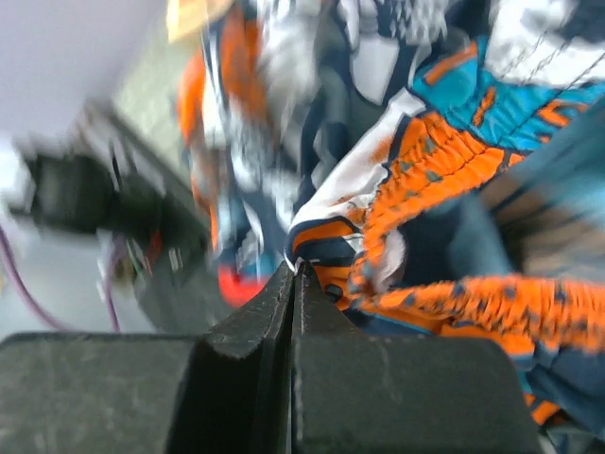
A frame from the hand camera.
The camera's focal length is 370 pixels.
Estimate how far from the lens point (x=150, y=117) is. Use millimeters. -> 545 millimeters
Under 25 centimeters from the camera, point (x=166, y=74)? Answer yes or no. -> No
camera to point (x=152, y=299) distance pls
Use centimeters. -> 43.8 centimeters
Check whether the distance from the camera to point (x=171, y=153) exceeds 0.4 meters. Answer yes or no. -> Yes
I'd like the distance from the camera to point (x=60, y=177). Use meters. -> 0.339 meters
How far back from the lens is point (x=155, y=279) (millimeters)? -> 442 millimeters
